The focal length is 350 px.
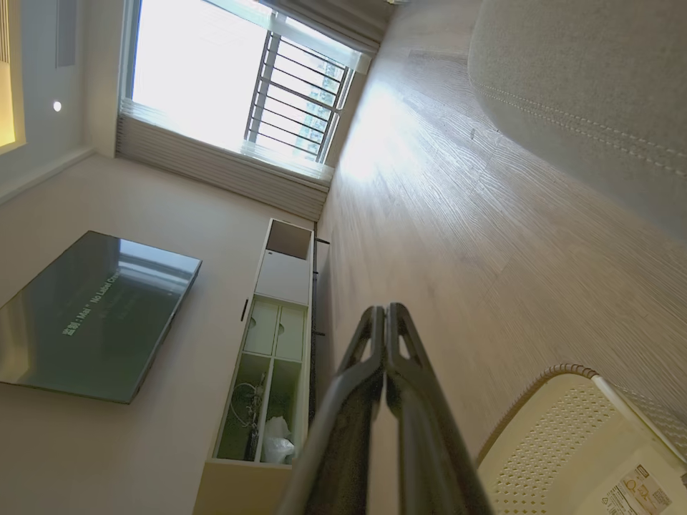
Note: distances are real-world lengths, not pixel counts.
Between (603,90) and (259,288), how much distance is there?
1955mm

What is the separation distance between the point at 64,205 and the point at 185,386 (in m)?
1.818

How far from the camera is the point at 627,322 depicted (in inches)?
18.35

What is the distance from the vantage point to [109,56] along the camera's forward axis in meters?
3.100

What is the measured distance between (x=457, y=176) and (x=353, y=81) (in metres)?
2.721

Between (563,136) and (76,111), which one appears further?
(76,111)

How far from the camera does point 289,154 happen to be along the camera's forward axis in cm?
378.1

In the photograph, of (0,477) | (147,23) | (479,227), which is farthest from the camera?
(147,23)

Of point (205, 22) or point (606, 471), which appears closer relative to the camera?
point (606, 471)

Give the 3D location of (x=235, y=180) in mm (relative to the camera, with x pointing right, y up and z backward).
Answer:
(-1069, 764, -3690)

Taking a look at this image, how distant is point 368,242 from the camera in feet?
6.213

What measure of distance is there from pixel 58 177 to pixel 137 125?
788 millimetres

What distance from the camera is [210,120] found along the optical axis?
356.8 cm

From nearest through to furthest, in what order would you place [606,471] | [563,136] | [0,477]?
[563,136]
[606,471]
[0,477]

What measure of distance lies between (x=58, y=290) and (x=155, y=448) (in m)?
1.003

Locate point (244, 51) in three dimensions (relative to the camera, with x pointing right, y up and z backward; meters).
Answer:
(-0.882, 1.847, -3.285)

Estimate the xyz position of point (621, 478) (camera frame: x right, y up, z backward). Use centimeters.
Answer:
(35.0, -28.0, -40.6)

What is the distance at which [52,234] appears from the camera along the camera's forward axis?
243.0cm

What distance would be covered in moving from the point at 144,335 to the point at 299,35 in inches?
109.10

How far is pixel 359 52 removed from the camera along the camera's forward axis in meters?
3.221

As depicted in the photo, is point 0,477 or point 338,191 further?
point 338,191

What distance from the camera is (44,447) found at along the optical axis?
1442 millimetres

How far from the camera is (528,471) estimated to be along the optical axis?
0.462m
